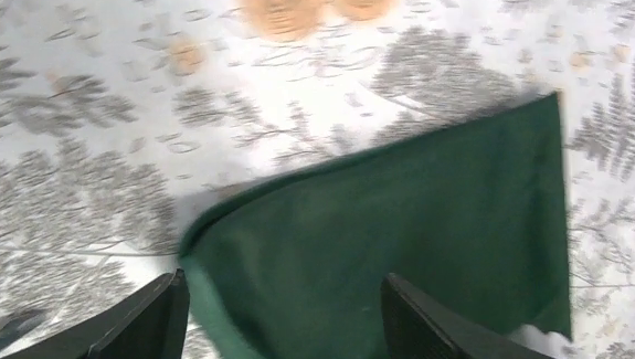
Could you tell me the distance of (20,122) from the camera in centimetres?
19.0

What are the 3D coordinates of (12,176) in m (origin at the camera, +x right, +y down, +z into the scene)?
(-0.129, -0.002, 0.193)

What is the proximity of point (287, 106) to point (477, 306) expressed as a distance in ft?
0.596

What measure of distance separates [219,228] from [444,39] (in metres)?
0.151

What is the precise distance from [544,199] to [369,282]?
12.5cm

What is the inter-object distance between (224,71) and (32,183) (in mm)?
97

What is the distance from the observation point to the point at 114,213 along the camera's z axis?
0.699ft

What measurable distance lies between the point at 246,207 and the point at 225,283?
0.040 m

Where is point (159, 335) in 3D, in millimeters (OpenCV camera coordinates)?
(-39, 38, 111)

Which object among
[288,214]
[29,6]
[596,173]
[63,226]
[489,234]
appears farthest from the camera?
[596,173]

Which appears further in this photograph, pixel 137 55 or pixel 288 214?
pixel 288 214

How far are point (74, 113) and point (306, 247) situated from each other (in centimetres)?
12.9

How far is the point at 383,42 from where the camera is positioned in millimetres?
244

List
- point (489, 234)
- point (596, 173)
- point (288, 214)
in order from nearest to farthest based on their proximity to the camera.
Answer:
point (288, 214), point (489, 234), point (596, 173)

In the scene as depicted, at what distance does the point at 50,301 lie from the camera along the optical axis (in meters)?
0.211

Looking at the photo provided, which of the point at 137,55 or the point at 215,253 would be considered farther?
the point at 215,253

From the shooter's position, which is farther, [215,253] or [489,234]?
[489,234]

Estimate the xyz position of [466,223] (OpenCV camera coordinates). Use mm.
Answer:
(89, 27, 291)

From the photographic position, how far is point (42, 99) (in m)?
0.191

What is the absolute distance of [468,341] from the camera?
0.088 metres

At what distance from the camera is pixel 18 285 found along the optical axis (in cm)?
20.3

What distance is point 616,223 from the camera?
1.141 ft

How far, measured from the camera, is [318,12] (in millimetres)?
228
